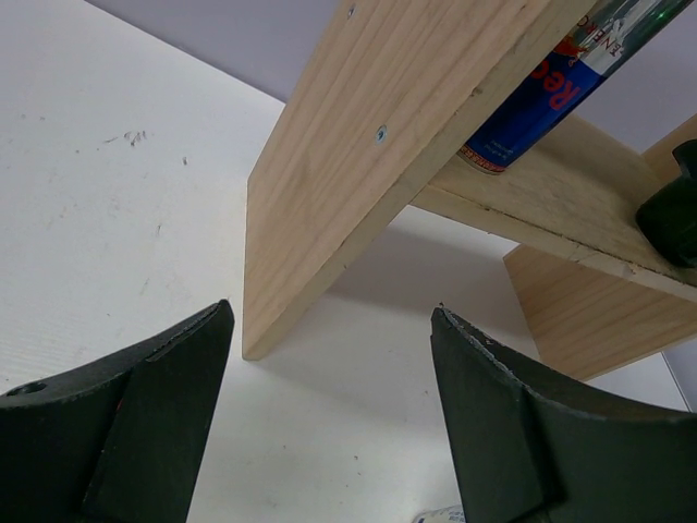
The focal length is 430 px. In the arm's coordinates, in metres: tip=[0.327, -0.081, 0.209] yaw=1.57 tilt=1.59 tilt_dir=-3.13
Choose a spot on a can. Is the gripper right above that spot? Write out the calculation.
Can: pixel (613, 32)
Going straight down, the gripper lands at: (187, 457)
Gap right in the picture ≈ 0.067 m
Gap up in the picture ≈ 0.099 m
Picture right, in the arm's axes = (cos(yaw), sin(yaw)) = (cos(1.57), sin(1.57)) = (0.001, 1.000)
Picture up, in the arm's axes = (-sin(yaw), cos(yaw)) = (-1.000, 0.001)
Move = gap right × picture right + gap up × picture up = 0.067 × (0.001, 1.000) + 0.099 × (-1.000, 0.001) = (-0.099, 0.067) m
New position = tip + move = (0.327, -0.081) + (-0.099, 0.067) = (0.228, -0.014) m
Length of the move = √((-0.099)² + 0.067²) = 0.120 m
Lined up (within 0.02 m)? 0.120 ≥ 0.02, so no
